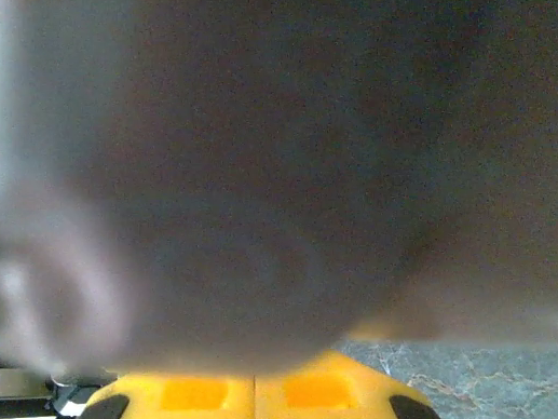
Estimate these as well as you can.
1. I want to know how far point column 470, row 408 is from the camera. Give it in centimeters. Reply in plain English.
From the lens, point column 470, row 408 is about 12.3 cm away.
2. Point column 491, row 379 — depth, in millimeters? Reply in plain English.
Point column 491, row 379 lies at roughly 116 mm from the camera.
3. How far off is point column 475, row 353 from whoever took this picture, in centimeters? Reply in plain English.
Seen from the camera, point column 475, row 353 lies at a depth of 12.1 cm.
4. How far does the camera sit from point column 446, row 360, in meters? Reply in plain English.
The camera sees point column 446, row 360 at a depth of 0.131 m.
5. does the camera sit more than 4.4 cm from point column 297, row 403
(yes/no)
yes
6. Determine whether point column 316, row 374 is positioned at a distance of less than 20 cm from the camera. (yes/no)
yes
